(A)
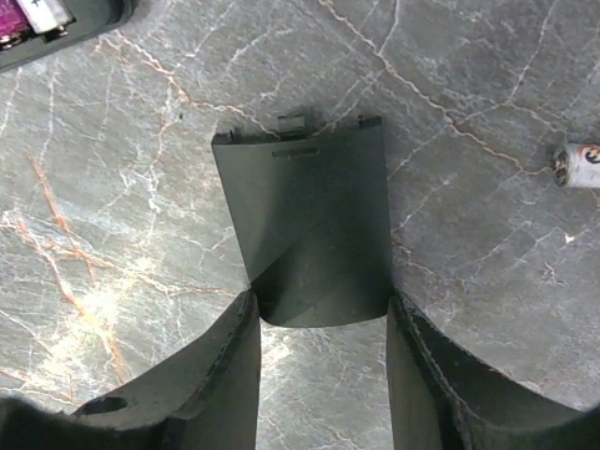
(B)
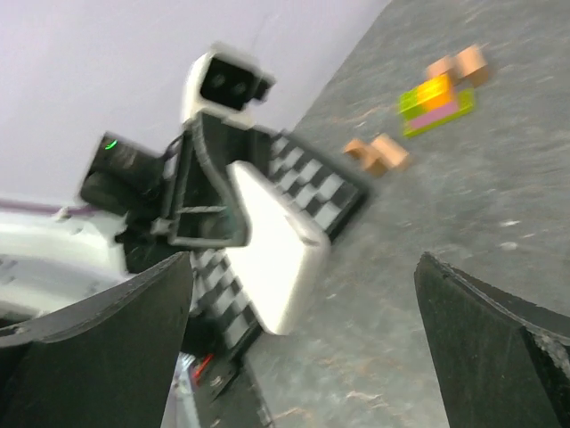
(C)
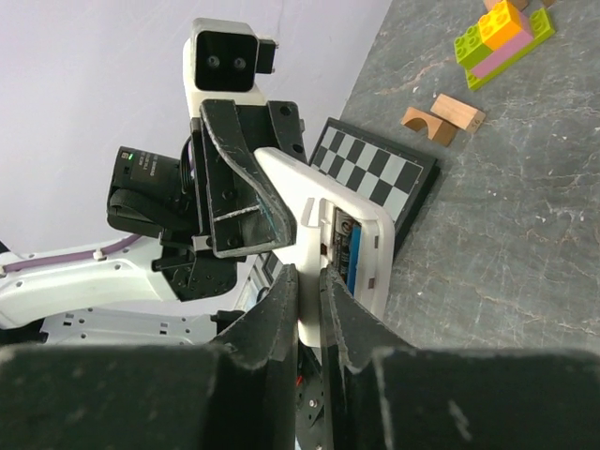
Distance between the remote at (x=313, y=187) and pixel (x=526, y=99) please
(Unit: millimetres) 324 mm or so.
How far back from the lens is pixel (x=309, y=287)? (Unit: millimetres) 118 mm, roughly.
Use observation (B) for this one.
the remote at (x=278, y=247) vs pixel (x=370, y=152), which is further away pixel (x=370, y=152)
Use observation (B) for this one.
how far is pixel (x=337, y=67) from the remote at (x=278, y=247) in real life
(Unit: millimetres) About 678 mm.
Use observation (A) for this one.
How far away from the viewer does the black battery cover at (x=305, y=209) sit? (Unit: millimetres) 127 mm or so.
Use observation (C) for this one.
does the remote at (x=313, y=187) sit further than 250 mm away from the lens no
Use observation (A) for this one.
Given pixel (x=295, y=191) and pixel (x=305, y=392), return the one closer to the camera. It looks like pixel (x=295, y=191) is nearer.
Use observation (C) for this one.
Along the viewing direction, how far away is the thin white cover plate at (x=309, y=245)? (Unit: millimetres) Its depth is about 177 mm.
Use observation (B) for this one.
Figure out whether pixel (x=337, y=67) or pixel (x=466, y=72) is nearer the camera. Looks like pixel (x=466, y=72).
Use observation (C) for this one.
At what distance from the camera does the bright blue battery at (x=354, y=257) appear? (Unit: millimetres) It's roughly 149 mm from the lens.
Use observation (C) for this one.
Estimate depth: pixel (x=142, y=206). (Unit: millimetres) 322 mm, roughly.
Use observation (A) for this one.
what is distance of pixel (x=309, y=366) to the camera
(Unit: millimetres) I'd say 167 mm.
